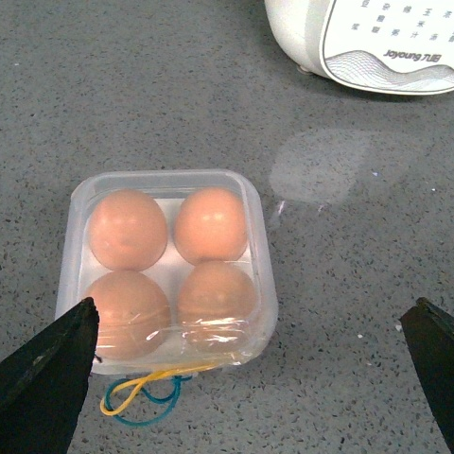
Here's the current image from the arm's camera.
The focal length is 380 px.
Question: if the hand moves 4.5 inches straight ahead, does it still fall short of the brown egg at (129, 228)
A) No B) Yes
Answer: A)

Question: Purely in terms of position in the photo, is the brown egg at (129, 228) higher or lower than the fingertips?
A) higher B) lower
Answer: A)

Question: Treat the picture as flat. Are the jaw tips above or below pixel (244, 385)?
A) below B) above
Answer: B)

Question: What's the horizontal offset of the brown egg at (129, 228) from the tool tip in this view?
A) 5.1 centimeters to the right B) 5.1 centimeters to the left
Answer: B)

